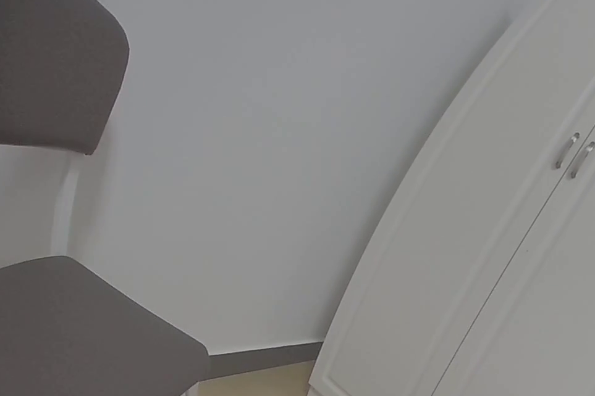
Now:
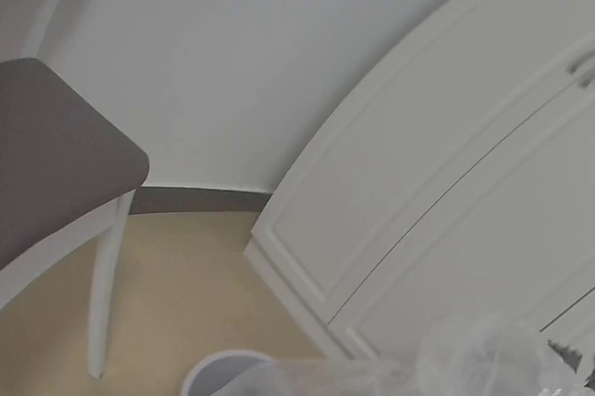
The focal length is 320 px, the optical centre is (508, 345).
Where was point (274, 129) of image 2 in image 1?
[309, 284]
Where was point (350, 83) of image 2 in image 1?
[366, 229]
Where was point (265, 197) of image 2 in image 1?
[317, 345]
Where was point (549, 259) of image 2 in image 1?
[590, 348]
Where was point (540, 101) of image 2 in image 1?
[538, 205]
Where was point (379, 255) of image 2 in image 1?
[431, 383]
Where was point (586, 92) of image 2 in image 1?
[576, 181]
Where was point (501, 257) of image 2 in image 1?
[545, 359]
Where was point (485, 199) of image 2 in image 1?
[515, 309]
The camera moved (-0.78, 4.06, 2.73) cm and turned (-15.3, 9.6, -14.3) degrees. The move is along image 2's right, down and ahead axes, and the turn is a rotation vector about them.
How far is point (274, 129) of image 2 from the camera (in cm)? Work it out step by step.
In image 1: (309, 284)
Lens distortion: too large to triangulate
Depth ≈ 72.4 cm
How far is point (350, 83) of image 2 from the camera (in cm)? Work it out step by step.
In image 1: (366, 229)
Lens distortion: too large to triangulate
Depth ≈ 79.3 cm
